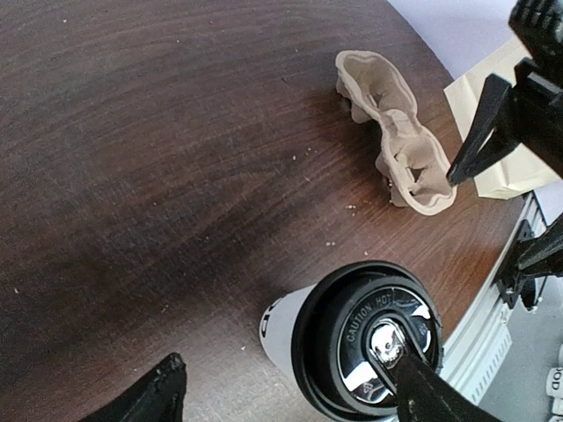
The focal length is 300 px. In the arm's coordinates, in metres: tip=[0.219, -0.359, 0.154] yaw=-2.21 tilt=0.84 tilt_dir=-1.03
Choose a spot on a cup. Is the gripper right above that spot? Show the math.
Cup: pixel (339, 333)
Where the gripper would land: (222, 340)
Offset right in the picture ≈ 0.028 m
Offset up in the picture ≈ 0.012 m
Picture right, in the arm's axes = (cos(yaw), sin(yaw)) = (cos(-2.21), sin(-2.21)) = (-0.597, -0.803)
Picture up, in the arm's axes = (-sin(yaw), cos(yaw)) = (0.803, -0.597)
Move = offset right · picture right + offset up · picture up = 0.028 · (-0.597, -0.803) + 0.012 · (0.803, -0.597) = (-0.007, -0.030) m
New position = tip + move = (0.219, -0.359) + (-0.007, -0.030) = (0.212, -0.389) m
Length of the move = √((-0.007)² + (-0.030)²) = 0.031 m
Lined up (within 0.02 m)? 0.031 ≥ 0.02, so no
